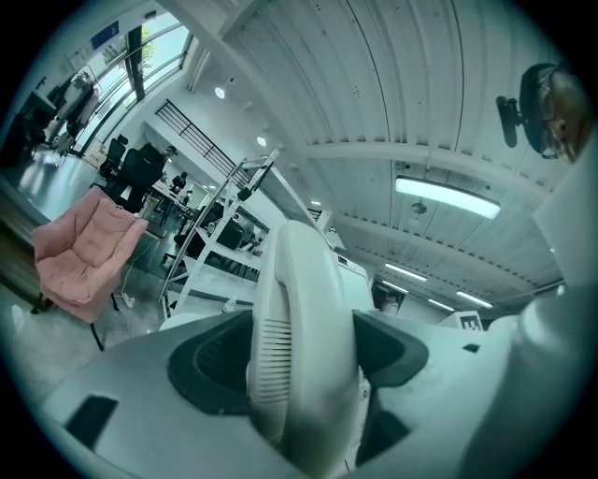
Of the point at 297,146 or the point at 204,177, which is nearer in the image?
the point at 297,146

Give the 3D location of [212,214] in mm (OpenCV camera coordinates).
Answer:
(-1448, -401, 2095)

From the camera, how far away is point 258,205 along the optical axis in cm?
646.0

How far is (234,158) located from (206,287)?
23.583 ft

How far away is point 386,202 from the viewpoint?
2.21 meters

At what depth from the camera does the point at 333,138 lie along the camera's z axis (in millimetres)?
1682

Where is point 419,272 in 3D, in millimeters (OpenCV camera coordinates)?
(3831, 1090, 3652)

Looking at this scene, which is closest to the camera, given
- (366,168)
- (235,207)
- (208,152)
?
(235,207)

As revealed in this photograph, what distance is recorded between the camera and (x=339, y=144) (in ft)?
5.49

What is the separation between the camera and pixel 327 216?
306.7cm

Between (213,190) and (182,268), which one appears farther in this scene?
(213,190)

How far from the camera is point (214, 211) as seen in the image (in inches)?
82.98

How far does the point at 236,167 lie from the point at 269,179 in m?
0.46

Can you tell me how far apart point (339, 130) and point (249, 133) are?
663.8 centimetres

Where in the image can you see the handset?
(300, 336)

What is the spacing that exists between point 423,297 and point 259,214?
6.56m

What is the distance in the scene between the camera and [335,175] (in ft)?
7.76

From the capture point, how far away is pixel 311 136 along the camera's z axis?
5.966 ft
